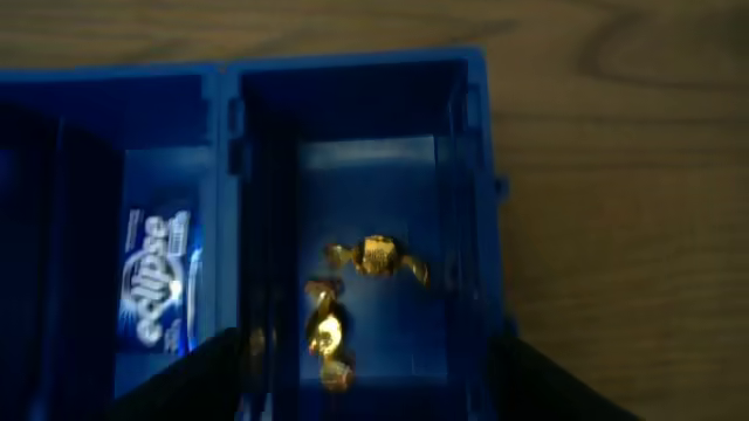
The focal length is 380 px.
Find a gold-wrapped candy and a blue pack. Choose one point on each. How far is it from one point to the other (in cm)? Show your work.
Gold-wrapped candy: pixel (378, 256), depth ≈ 20.1 cm
Blue pack: pixel (162, 259), depth ≈ 18.5 cm
Offset across the image ≈ 10.5 cm
Depth offset = 20.1 - 18.5 = 1.6 cm
Total distance = √(offset across the image² + depth offset²) = √(10.5² + 1.6²) = 10.6 cm
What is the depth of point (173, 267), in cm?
18.4
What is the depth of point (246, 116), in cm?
14.8
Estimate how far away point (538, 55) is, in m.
0.226
